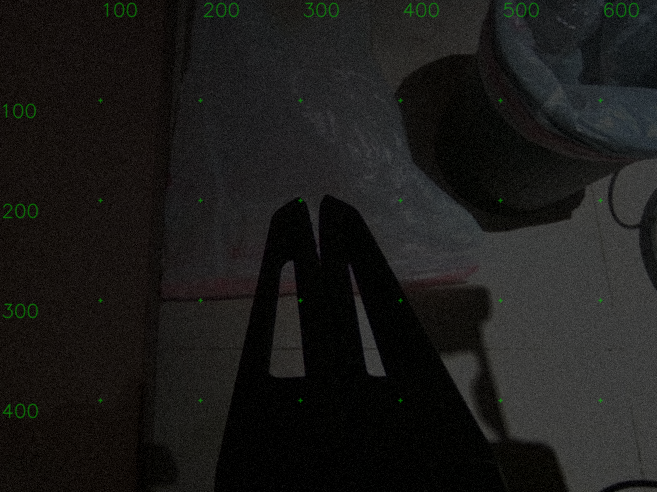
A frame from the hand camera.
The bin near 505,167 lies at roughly sixty-six centimetres from the camera.
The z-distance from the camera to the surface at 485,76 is fifty-eight centimetres.
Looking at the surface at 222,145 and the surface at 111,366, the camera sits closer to the surface at 111,366.
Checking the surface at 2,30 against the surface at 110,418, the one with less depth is the surface at 2,30.
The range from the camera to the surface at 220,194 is seventy centimetres.
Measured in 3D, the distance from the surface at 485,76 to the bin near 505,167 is twelve centimetres.
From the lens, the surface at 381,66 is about eighty-six centimetres away.
